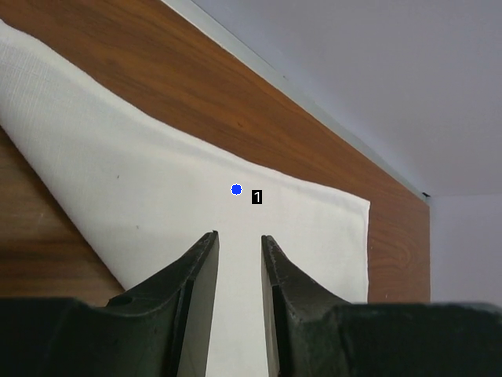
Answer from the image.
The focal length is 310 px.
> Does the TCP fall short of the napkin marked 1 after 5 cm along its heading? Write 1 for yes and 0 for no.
1
